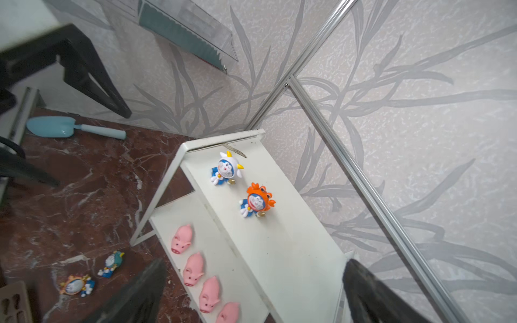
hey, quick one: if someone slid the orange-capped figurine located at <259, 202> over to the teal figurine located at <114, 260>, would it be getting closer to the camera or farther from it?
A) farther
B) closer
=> A)
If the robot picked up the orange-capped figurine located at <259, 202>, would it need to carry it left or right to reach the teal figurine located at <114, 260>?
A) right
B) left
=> B)
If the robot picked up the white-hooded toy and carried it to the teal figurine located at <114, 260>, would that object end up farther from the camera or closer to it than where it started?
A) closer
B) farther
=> B)
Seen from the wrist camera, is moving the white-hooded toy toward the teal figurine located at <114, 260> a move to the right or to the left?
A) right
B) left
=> B)
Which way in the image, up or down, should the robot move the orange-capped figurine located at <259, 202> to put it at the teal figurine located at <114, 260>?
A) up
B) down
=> B)
